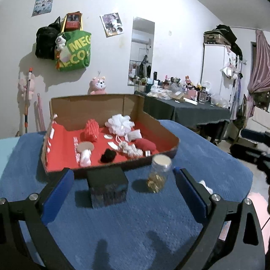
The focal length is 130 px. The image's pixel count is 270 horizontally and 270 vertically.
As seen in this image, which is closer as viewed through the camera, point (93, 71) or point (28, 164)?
point (28, 164)

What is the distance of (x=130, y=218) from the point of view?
0.204m

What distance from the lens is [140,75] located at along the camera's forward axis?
4.605 feet

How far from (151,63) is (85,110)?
4.168 ft

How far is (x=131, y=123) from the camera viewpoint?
1.583 ft

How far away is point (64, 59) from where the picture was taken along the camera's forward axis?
33.41 inches

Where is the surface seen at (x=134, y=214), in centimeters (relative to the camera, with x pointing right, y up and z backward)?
(0.3, -14.9, -21.2)

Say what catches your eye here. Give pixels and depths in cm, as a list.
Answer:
- small white roll (85, 157): 30.4 cm
- cream scrunchie (131, 149): 36.9 cm
- dark box (107, 187): 19.7 cm
- white bath pouf (120, 123): 46.2 cm
- black pompom (108, 156): 31.9 cm
- tan round puff (85, 145): 36.8 cm

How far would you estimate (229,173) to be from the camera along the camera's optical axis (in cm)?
33.0

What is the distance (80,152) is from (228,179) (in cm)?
45.4

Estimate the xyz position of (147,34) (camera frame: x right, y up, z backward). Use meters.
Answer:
(0.175, 1.163, -1.186)

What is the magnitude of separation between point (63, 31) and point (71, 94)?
655 millimetres

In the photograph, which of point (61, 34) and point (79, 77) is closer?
point (61, 34)

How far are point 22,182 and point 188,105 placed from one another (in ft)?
4.079

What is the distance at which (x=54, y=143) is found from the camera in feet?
1.071

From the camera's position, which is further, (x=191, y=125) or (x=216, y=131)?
(x=216, y=131)

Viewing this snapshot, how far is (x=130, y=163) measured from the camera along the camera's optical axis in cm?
30.3

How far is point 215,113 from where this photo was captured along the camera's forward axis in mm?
1278
